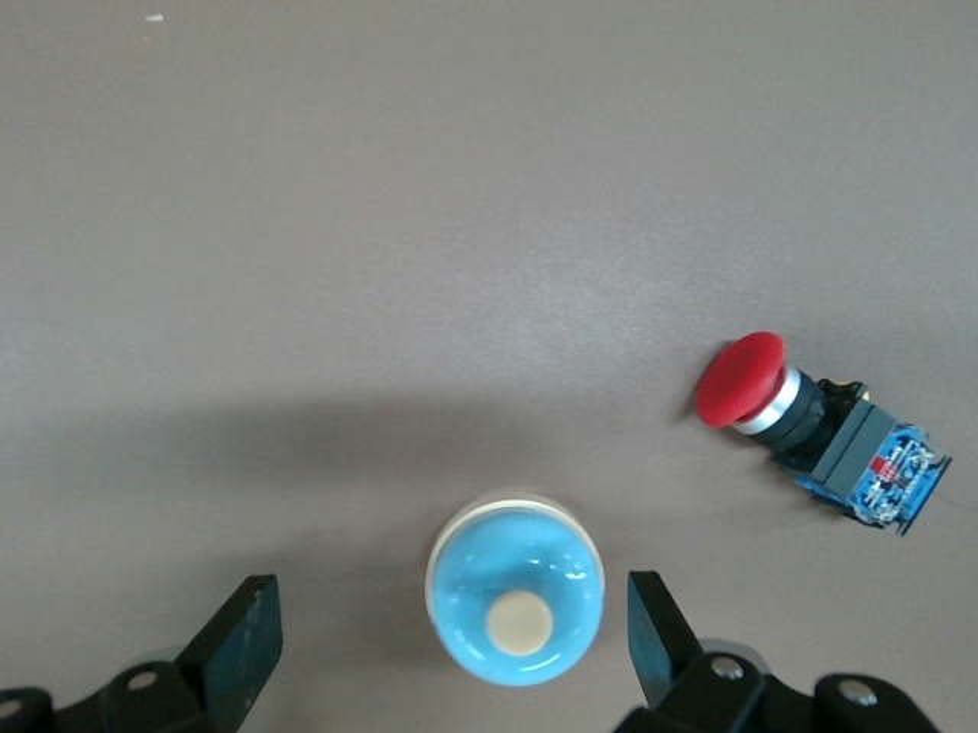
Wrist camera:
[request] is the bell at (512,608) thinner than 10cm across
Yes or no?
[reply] Yes.
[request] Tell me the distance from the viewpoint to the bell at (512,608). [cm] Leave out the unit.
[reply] 18.2
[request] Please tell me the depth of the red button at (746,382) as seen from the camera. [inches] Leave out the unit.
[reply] 7.6
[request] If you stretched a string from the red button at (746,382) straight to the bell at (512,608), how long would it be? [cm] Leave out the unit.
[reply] 10.4
